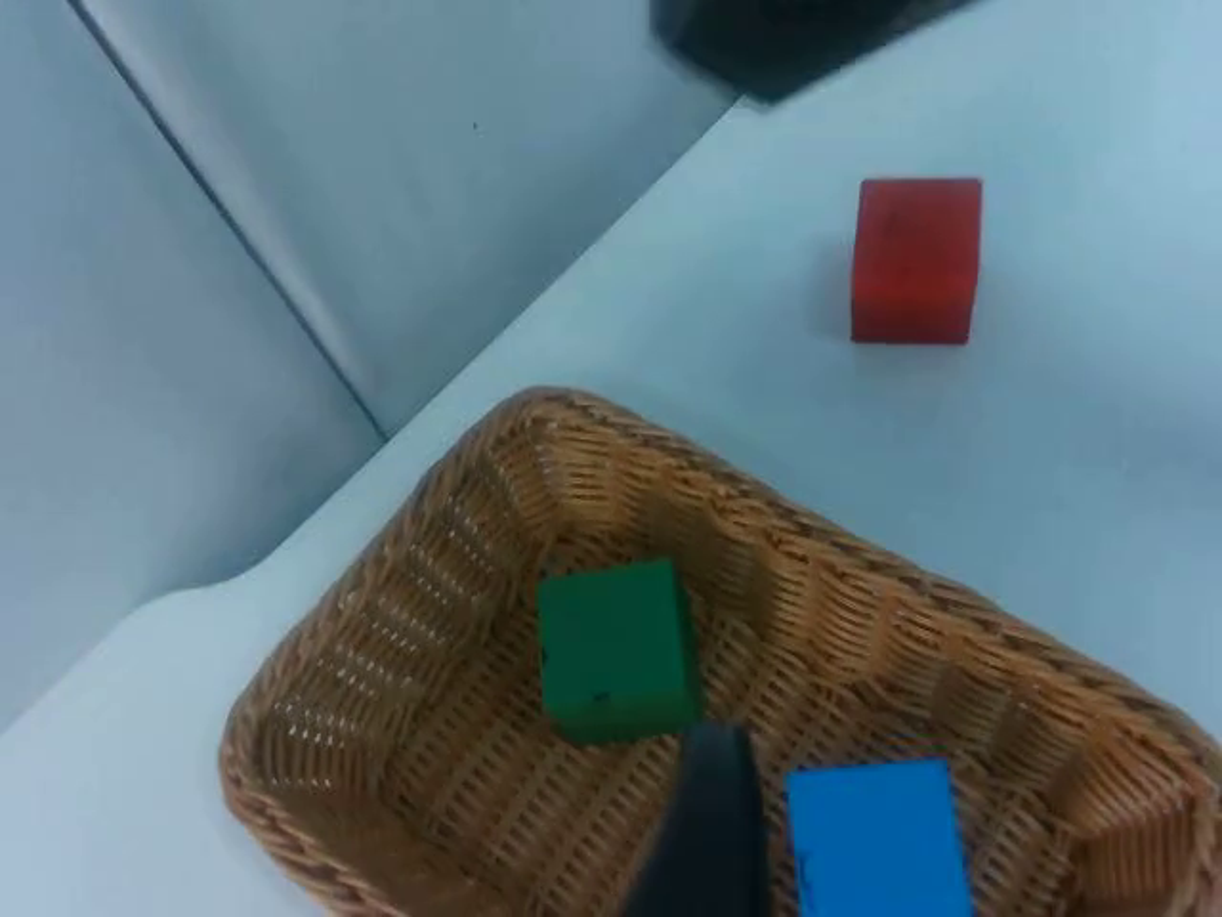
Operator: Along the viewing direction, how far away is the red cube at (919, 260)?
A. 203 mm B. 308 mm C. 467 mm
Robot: C
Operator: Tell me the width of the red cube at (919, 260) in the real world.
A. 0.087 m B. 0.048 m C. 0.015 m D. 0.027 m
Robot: B
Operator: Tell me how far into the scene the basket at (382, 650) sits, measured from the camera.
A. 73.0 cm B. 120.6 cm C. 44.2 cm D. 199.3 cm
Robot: C
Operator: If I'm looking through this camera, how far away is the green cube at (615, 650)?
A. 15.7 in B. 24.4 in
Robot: A
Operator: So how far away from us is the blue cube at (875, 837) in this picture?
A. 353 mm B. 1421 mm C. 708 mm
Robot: A
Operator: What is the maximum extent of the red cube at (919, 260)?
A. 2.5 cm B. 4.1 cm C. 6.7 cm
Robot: C
